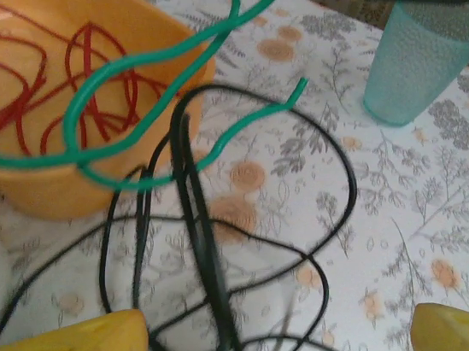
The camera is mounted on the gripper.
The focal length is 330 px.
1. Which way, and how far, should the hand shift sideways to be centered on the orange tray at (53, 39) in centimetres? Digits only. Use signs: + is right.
-19.8
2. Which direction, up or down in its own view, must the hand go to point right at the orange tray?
up
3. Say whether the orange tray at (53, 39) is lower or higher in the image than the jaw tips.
higher
